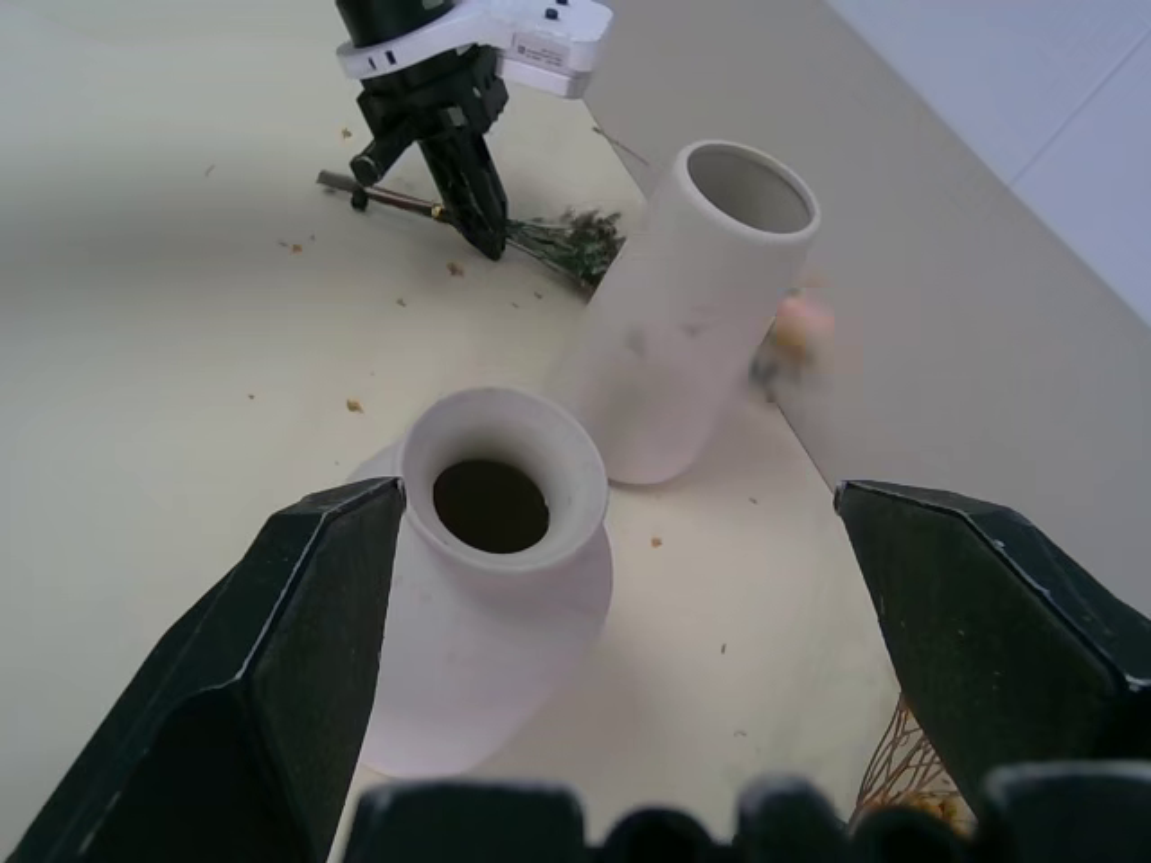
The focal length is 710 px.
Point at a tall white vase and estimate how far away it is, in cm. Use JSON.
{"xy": [680, 310], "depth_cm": 25.6}
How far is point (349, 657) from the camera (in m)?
0.08
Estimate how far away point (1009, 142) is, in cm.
41.9
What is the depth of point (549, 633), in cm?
16.9
